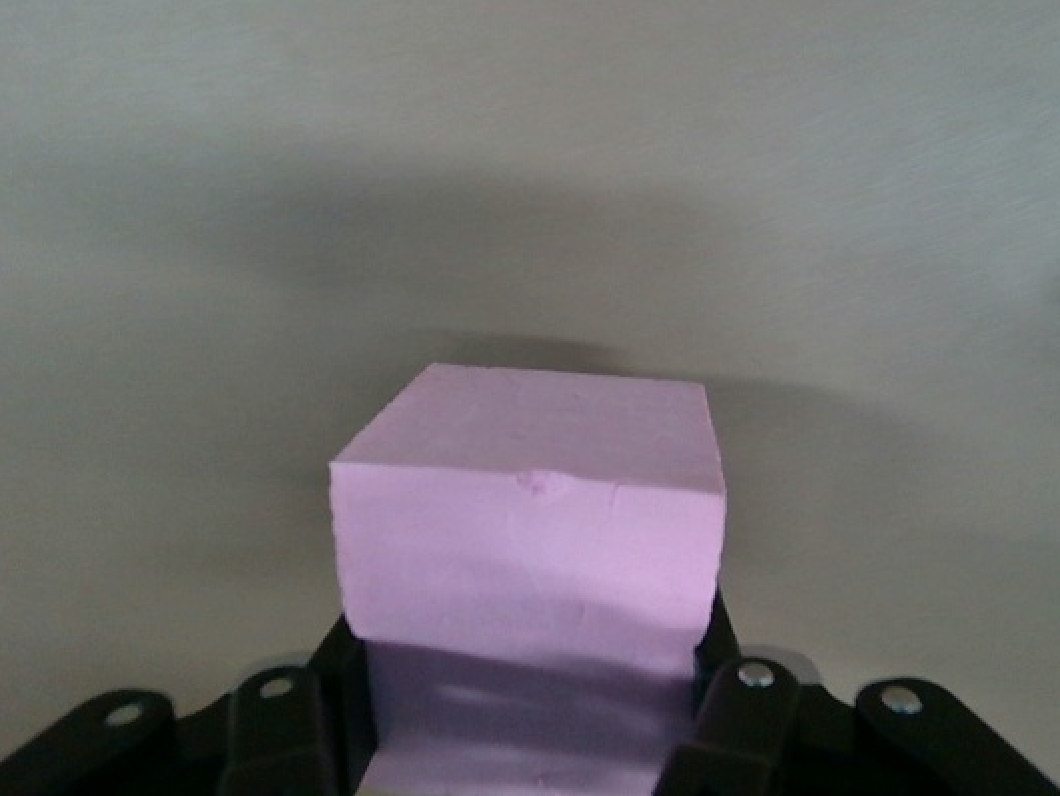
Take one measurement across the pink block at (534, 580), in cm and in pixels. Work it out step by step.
True size: about 5.8 cm
Endpoints: (339, 580), (716, 580)
Size in the image = 716 - 339 = 377 px
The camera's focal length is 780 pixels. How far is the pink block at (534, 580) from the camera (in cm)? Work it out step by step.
Distance = focal length * true size / size in the image = 780 * 5.8 / 377 = 12.0 cm
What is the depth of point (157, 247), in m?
0.24
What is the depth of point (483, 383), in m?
0.16
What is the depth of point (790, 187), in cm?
21.5
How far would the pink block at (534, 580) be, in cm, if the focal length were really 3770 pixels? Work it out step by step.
Distance = focal length * true size / size in the image = 3770 * 5.8 / 377 = 58.0 cm
